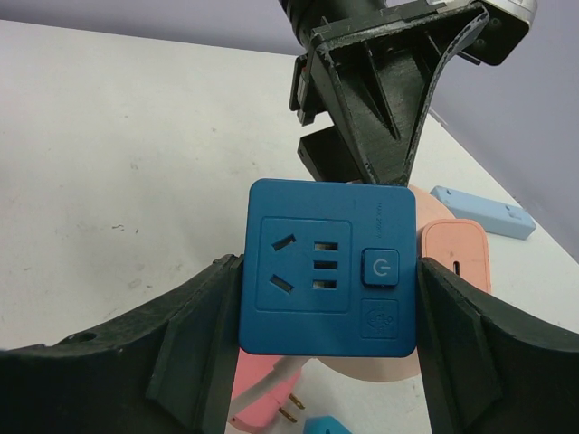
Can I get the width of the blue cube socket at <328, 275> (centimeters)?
5.6
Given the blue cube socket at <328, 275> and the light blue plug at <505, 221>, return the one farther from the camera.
light blue plug
